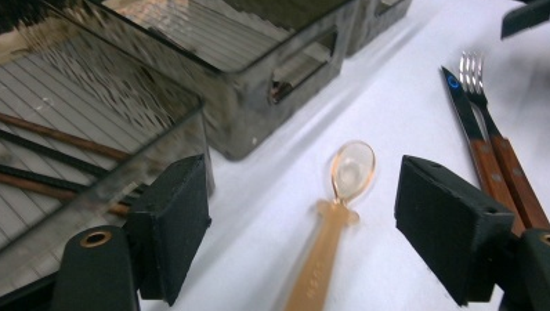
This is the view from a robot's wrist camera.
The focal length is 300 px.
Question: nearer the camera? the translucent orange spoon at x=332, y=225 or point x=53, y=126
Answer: translucent orange spoon at x=332, y=225

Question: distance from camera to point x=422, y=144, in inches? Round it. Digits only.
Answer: 9

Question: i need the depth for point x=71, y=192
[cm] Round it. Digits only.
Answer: 19

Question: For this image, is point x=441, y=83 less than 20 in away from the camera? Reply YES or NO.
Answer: YES.

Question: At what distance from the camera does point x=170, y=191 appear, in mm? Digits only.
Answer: 77

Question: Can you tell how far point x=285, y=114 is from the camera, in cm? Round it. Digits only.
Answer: 24

